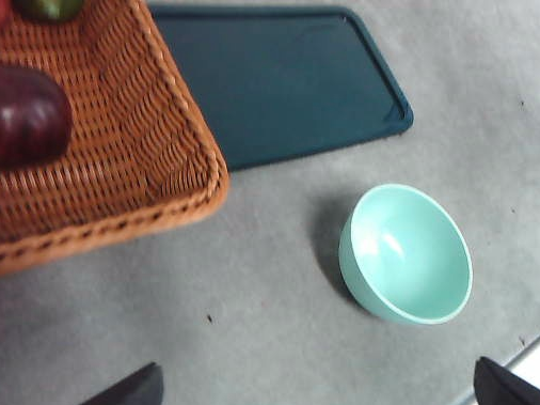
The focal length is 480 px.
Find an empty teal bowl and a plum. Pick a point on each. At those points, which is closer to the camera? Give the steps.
Empty teal bowl: pixel (407, 253), depth ~ 45.0 cm
Plum: pixel (14, 112), depth ~ 26.7 cm
Compare the depths: 26.7 < 45.0
Closer: plum
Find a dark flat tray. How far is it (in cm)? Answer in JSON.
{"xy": [281, 80], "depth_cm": 46.6}
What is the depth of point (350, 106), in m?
0.50
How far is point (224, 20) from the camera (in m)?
0.46
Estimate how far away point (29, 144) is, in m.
0.28
